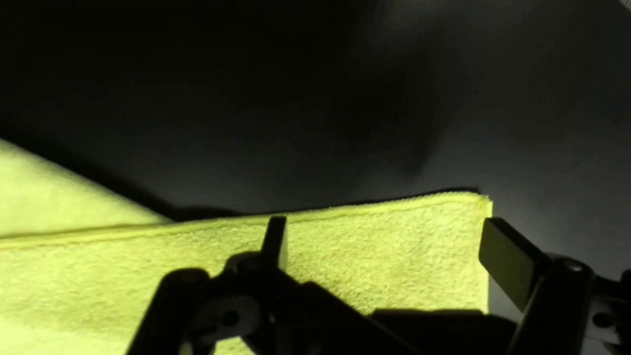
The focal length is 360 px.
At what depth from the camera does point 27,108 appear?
20.4 centimetres

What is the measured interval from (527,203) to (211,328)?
185 mm

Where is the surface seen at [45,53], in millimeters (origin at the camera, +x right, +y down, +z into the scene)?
(-147, -68, 197)

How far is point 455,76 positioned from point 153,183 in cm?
18.1

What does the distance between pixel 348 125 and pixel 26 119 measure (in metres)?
0.182

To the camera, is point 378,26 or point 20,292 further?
point 20,292

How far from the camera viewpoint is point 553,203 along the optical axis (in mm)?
208

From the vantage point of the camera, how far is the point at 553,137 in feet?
0.652

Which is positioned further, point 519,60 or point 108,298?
point 108,298

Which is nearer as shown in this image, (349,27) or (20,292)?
(349,27)

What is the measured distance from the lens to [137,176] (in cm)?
21.3

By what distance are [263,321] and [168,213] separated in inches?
5.10

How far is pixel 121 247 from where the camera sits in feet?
0.709

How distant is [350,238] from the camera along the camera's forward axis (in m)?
0.217

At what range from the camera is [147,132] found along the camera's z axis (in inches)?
8.10

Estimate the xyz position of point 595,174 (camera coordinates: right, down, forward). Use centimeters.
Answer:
(15.6, -0.3, 20.3)

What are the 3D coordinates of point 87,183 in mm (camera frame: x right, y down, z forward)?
(-135, 2, 212)

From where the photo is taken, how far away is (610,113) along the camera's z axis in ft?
0.637

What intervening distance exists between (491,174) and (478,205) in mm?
19

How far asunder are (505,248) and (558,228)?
99mm

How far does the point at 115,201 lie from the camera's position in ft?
0.701
